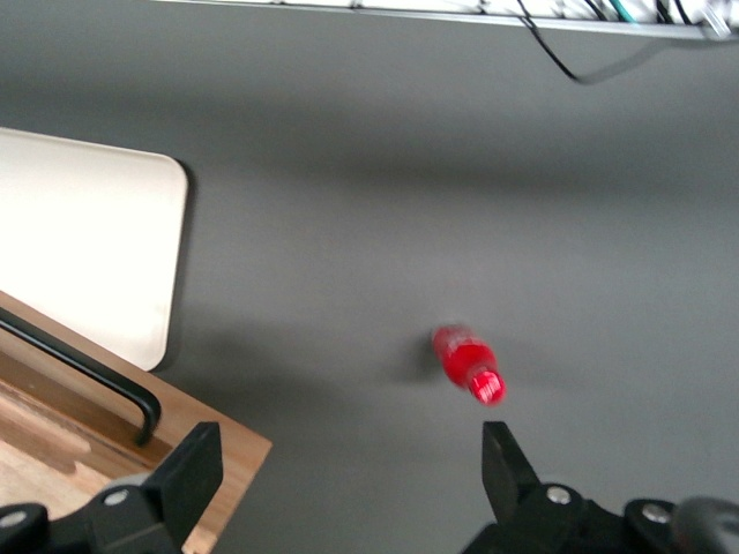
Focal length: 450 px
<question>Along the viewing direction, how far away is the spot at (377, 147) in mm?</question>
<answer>543</answer>
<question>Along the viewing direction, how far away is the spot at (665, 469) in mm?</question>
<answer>573</answer>
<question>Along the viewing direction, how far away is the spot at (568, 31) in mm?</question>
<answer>539</answer>
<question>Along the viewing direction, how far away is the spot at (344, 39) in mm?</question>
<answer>535</answer>
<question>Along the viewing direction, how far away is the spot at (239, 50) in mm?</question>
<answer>533</answer>
